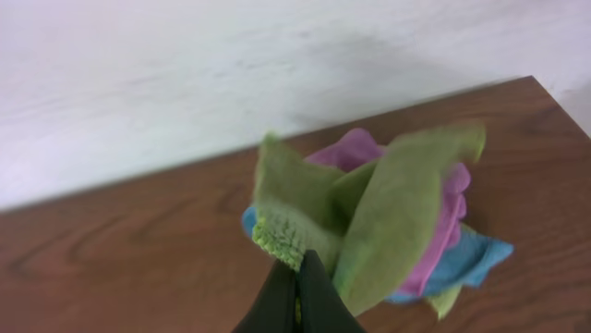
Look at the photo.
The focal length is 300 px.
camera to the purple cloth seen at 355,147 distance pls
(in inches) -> 15.4 in.
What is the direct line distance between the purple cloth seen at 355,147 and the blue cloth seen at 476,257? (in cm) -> I'd say 18.4 cm.
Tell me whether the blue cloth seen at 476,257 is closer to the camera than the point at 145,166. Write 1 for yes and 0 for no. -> 1
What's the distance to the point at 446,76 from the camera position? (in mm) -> Somewhere near 494 mm.
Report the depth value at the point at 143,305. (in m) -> That's 0.406 m.
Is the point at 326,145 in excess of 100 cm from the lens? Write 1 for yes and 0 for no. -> 0
